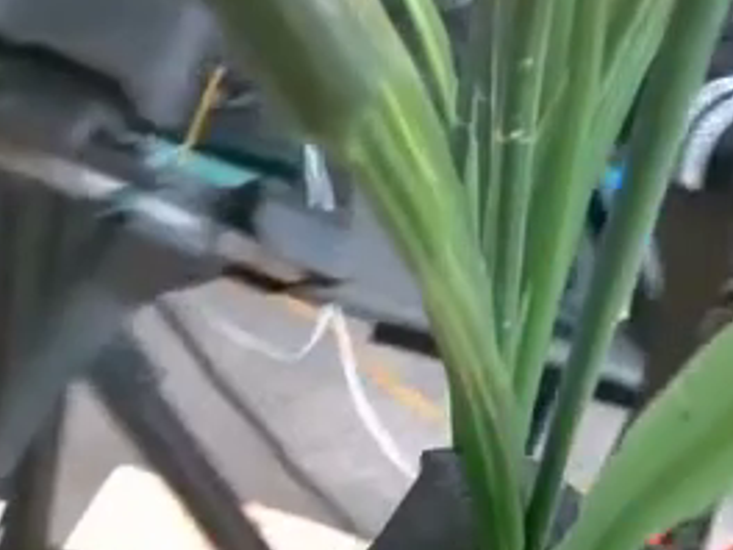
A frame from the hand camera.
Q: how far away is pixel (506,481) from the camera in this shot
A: 0.082 metres
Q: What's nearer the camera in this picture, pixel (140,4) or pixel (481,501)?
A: pixel (481,501)
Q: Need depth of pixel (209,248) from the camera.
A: 0.237 metres
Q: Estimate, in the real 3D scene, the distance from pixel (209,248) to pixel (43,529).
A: 0.315 metres
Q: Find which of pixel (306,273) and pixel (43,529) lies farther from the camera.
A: pixel (43,529)
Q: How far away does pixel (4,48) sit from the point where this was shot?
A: 0.219 metres
